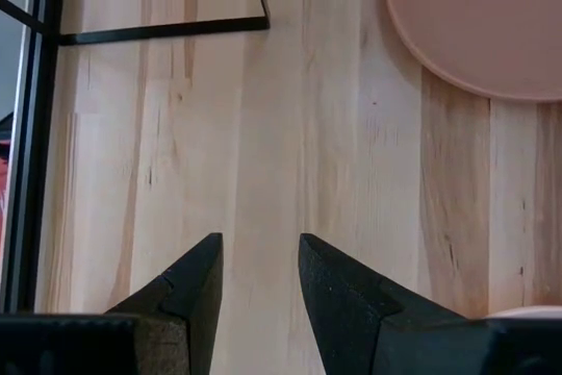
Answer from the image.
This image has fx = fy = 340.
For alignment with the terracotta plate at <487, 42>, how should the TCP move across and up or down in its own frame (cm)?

right: 16.9 cm; up: 7.3 cm

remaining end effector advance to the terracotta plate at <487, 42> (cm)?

about 16.2 cm

